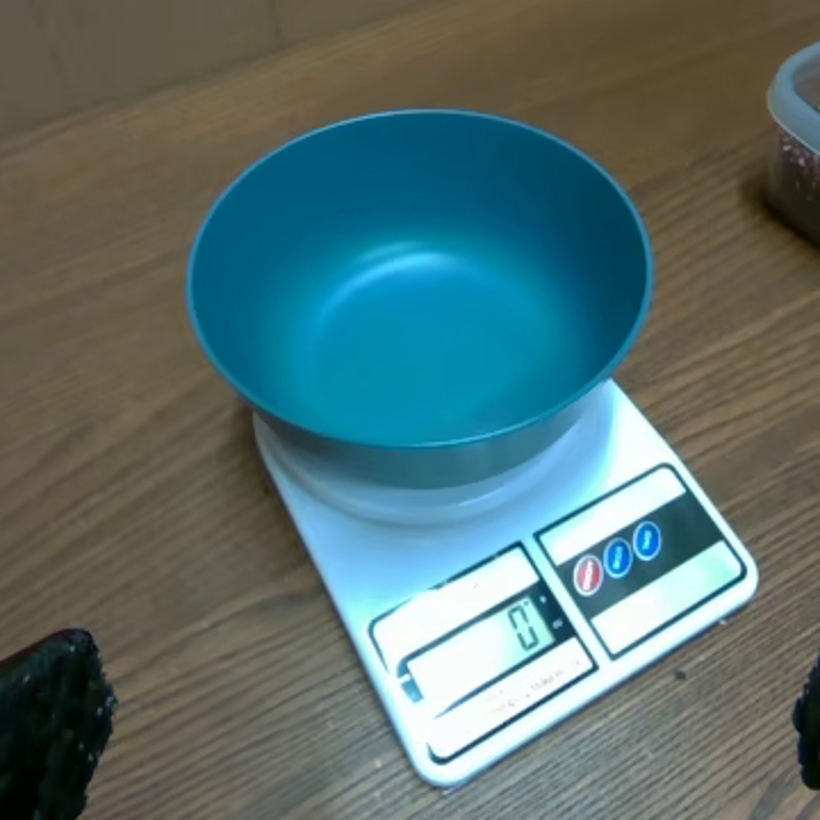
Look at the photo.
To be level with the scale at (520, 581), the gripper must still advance 0.158 m.
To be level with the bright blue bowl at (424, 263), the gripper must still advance 0.273 m.
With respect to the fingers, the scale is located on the right.
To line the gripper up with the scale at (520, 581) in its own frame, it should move 0.020 m to the right and 0.113 m down.
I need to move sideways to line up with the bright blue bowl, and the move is 0.021 m to the left.
